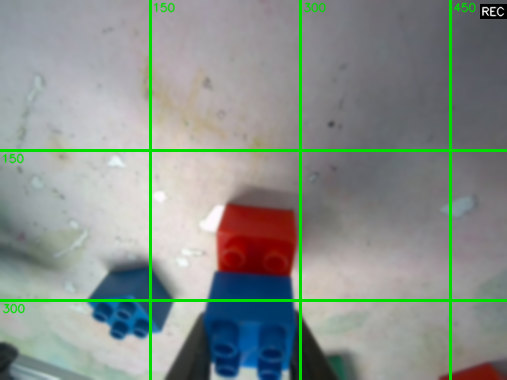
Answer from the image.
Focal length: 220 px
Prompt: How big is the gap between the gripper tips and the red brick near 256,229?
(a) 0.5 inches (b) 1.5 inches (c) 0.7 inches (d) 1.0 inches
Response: (b)

